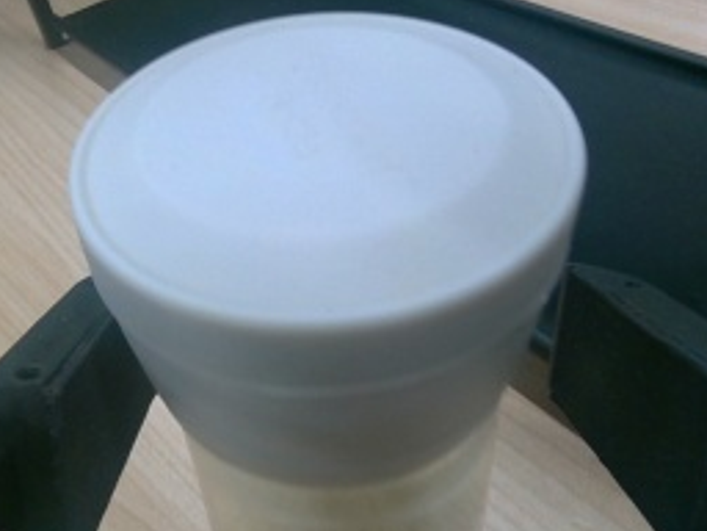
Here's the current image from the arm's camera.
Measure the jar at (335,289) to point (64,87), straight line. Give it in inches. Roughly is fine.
Approximately 13 inches.
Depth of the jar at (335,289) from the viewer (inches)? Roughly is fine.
Approximately 2 inches.
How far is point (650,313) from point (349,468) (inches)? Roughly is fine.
Approximately 2 inches.
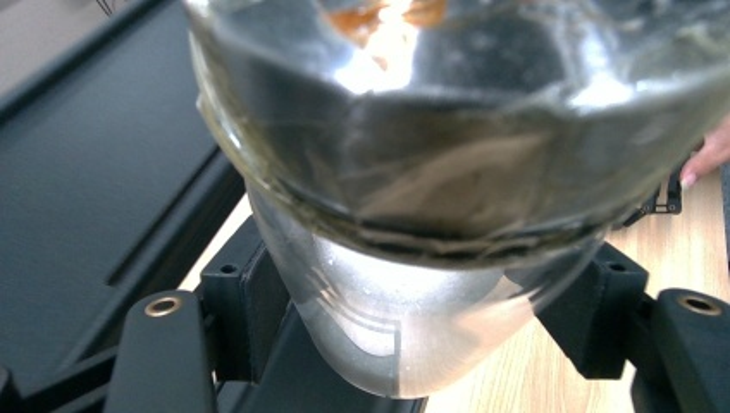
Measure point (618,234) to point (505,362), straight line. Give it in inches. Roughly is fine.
Approximately 10 inches.
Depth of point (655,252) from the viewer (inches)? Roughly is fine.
Approximately 19 inches.
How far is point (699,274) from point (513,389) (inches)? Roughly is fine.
Approximately 12 inches.
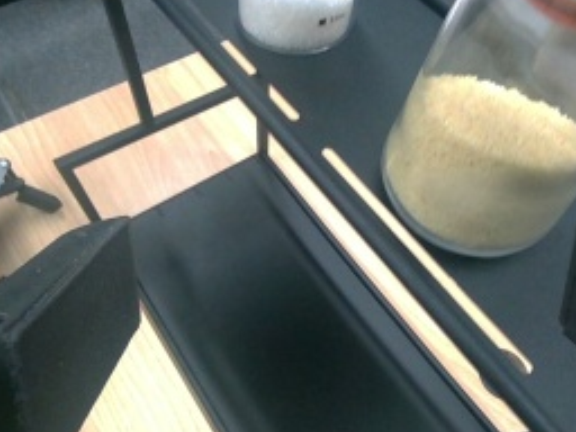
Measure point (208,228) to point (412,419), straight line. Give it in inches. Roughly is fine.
Approximately 11 inches.
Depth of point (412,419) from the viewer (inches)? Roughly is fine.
Approximately 17 inches.
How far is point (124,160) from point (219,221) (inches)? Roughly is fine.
Approximately 6 inches.
